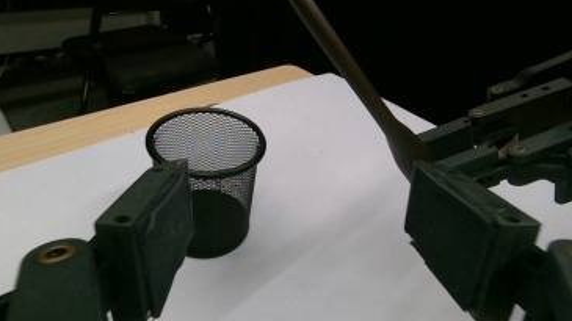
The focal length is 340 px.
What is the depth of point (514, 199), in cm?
42.5
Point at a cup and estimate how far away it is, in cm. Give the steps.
Position in the image: (209, 137)
Opposite edges: (192, 108), (242, 240)
Span in pixels = √((242 − 192)² + (240 − 108)²) = 141 px
True span ≈ 12.3 cm
Distance = focal length × true span / span in pixels = 340 × 12.3 / 141 = 29.7 cm
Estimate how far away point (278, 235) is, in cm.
32.7
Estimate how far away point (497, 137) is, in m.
0.192
